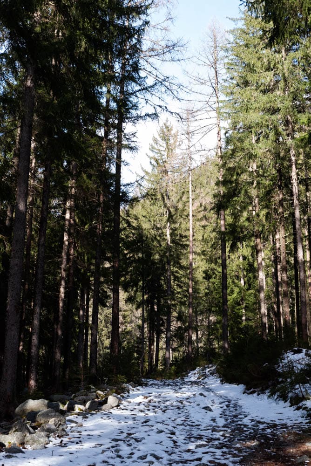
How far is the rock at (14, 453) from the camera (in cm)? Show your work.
Endpoints: (4, 456), (22, 450)
Real span ≈ 29.7 cm
Apparent span = √((22 - 4)² + (456 - 450)²) = 19 px
Focal length ≈ 320 px
Distance from the camera = focal length × real span / apparent span = 320 × 29.7 / 19 = 500.2 cm
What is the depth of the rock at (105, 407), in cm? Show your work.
Endpoints: (99, 410), (111, 405)
Real span ≈ 35.0 cm
Apparent span = √((111 - 99)² + (410 - 405)²) = 13 px
Distance from the camera = focal length × real span / apparent span = 320 × 35.0 / 13 = 861.5 cm
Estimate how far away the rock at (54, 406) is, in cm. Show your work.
Endpoints: (47, 406), (59, 406)
Real span ≈ 29.7 cm
Apparent span = 59 - 47 = 12 px
Distance from the camera = focal length × real span / apparent span = 320 × 29.7 / 12 = 792.0 cm
